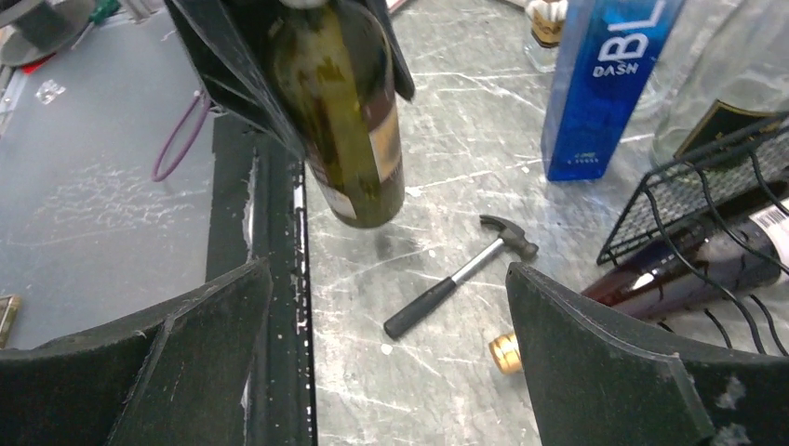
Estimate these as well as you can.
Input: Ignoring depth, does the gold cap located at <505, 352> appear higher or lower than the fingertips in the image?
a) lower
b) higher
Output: a)
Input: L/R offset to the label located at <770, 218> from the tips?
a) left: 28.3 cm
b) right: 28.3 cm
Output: b)
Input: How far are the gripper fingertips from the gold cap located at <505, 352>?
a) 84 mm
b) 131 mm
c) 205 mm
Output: c)
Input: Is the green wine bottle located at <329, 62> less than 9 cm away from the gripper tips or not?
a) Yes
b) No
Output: b)
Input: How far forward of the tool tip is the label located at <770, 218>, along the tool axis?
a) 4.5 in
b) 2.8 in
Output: a)
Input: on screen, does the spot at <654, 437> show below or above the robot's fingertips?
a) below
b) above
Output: a)
